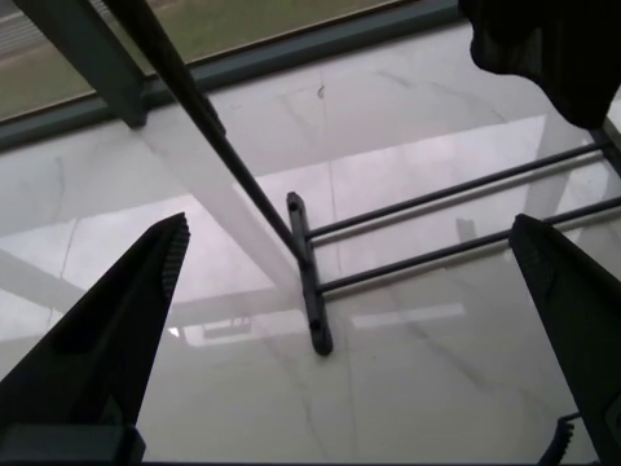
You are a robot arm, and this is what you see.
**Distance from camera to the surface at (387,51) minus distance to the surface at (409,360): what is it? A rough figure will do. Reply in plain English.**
By about 0.44 metres.

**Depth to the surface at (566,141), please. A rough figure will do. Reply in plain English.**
0.97 metres from the camera.

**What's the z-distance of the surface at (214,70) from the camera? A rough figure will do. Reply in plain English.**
Looks like 1.34 metres.

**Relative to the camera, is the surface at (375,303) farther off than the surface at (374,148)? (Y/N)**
N

